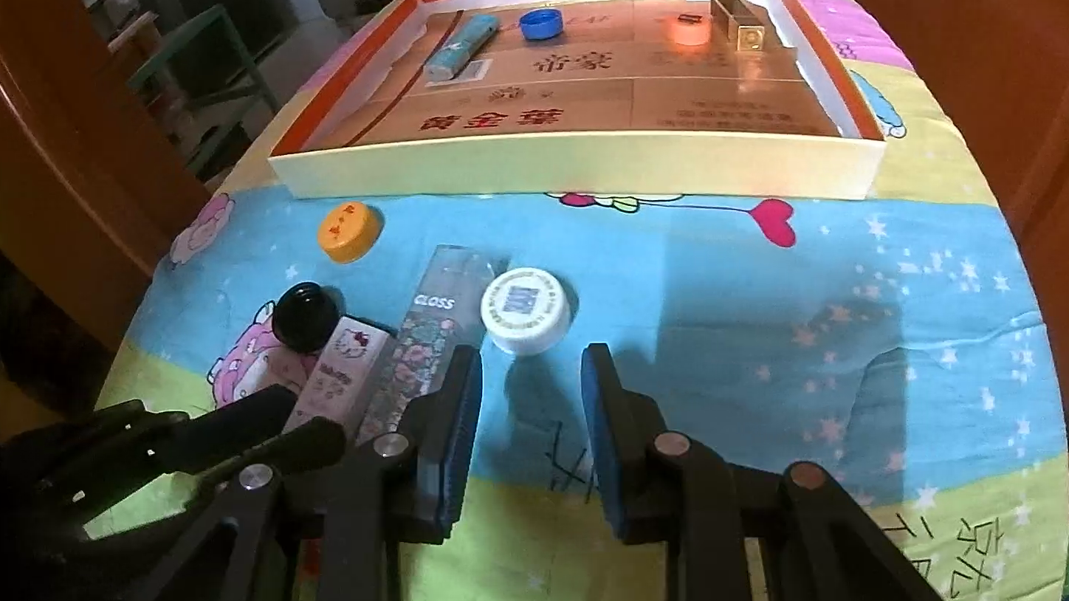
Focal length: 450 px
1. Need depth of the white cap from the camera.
about 15.1 cm
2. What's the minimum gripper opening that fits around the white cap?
about 3.0 cm
